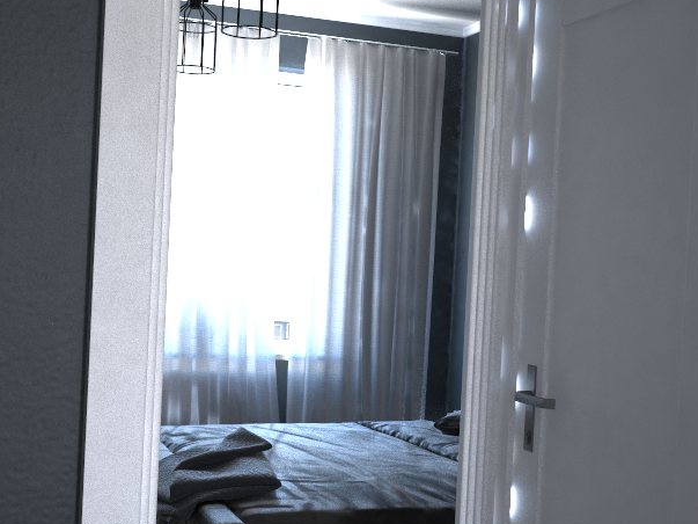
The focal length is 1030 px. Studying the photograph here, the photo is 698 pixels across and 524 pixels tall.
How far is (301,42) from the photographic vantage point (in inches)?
255

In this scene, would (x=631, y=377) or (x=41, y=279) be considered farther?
(x=631, y=377)

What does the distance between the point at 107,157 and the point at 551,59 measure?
145cm

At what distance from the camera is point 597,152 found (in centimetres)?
231

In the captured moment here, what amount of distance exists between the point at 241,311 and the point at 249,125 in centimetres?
111

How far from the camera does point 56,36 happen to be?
1.36 metres

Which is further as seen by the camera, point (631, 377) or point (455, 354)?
point (455, 354)

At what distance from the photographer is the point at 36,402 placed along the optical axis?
1.35 m

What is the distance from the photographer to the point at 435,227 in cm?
683

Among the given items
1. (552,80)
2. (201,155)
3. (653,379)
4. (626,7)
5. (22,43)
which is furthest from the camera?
(201,155)

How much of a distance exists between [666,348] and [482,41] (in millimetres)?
987

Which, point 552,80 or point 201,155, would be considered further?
point 201,155

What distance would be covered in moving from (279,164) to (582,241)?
4.46 m

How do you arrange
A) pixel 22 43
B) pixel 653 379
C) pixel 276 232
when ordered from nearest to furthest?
1. pixel 22 43
2. pixel 653 379
3. pixel 276 232

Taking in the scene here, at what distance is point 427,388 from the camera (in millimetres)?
6826

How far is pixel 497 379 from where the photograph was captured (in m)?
2.62

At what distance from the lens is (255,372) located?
6.11 m

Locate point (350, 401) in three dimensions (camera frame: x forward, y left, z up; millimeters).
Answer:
(6351, -7, -865)

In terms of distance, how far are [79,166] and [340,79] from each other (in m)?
5.04

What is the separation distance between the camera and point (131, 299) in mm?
1359

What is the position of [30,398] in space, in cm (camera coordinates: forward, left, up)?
(135, 42, -18)

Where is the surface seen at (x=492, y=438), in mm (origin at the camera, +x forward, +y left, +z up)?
(2615, -365, -449)

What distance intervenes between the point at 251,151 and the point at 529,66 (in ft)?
12.3
